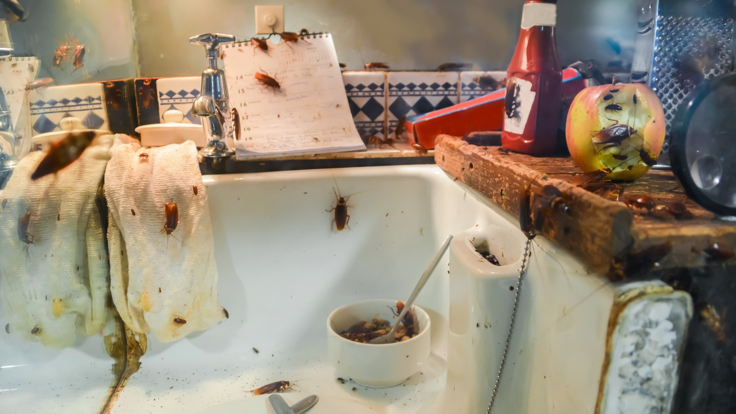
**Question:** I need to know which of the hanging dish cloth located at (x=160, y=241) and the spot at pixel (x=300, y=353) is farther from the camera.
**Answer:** the spot at pixel (x=300, y=353)

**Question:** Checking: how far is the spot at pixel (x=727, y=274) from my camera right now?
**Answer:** 0.298 m

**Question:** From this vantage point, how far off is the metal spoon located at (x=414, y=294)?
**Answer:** 0.576 m

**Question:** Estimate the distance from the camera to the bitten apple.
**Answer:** 0.389 m

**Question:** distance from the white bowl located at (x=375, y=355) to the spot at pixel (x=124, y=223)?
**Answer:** 0.303 m

